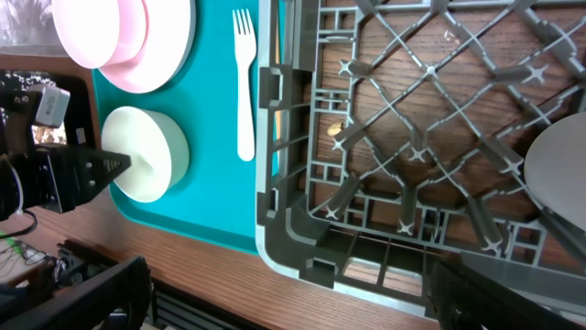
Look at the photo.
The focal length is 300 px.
The grey dish rack at (320, 236) is to the right of the end effector, true? True or false?
True
Do you know how far the fingertips are from the pale pink plate at (139, 74) in inches? No need to be exact. Leave out the unit.
15
How far does the hand need to go straight ahead to be even with the grey dish rack at (320, 236) in inches? No need to be exact. Leave out the unit.
6
